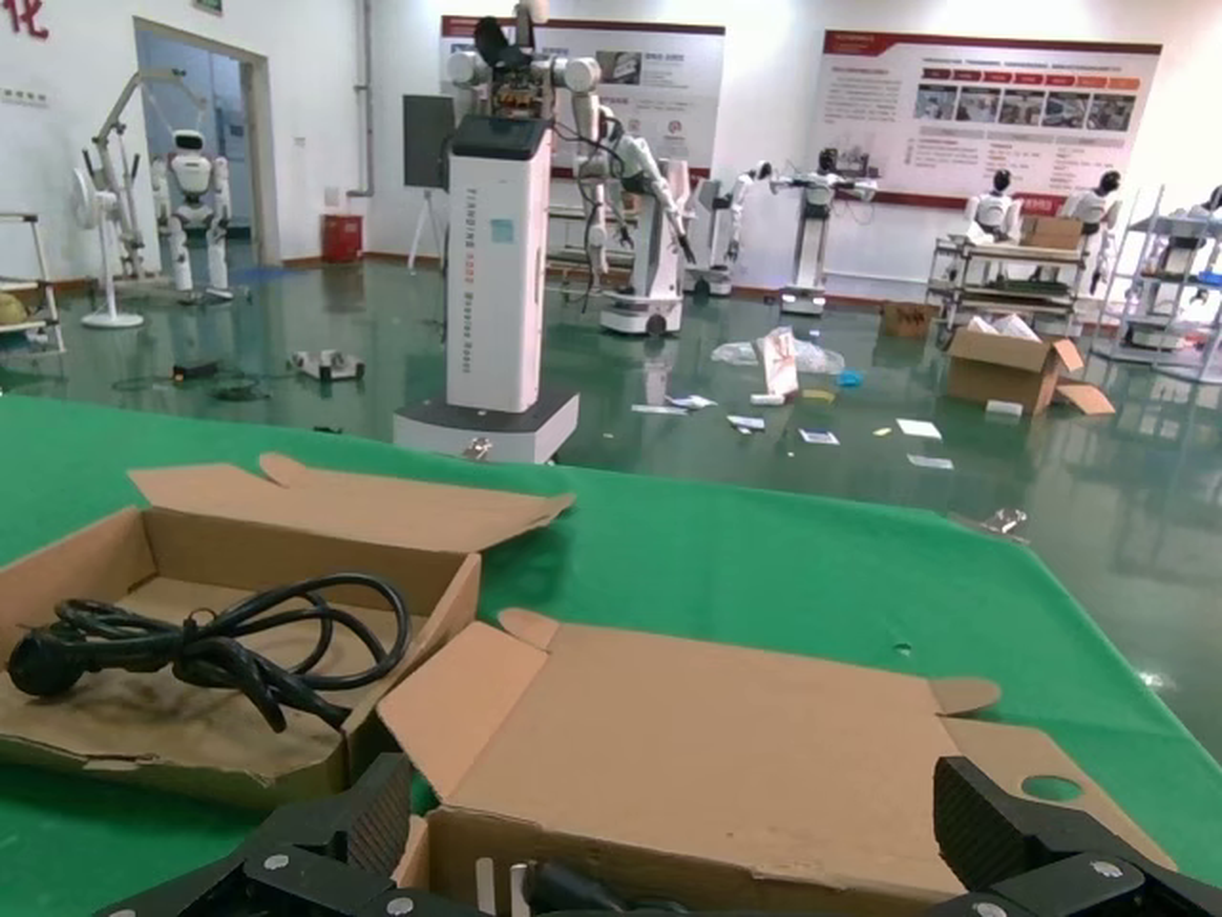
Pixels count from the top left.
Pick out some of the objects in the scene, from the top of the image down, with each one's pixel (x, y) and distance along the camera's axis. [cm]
wall poster: [663, 83]; 636.9 cm
wall poster: [930, 117]; 621.1 cm
white humanoid robot: [203, 182]; 551.9 cm
white standing fan: [92, 207]; 504.9 cm
white humanoid robot: [1098, 209]; 580.3 cm
white humanoid robot: [993, 216]; 614.1 cm
red box: [342, 235]; 676.7 cm
white humanoid robot: [715, 279]; 671.1 cm
white humanoid robot: [804, 295]; 664.8 cm
white humanoid robot: [652, 302]; 538.2 cm
clear plastic bag: [810, 358]; 504.2 cm
open cardboard box: [984, 367]; 449.9 cm
white mobile robot: [493, 398]; 267.9 cm
open cardboard box: [216, 535]; 51.4 cm
black power cable: [86, 637]; 39.5 cm
open cardboard box: [695, 774]; 34.3 cm

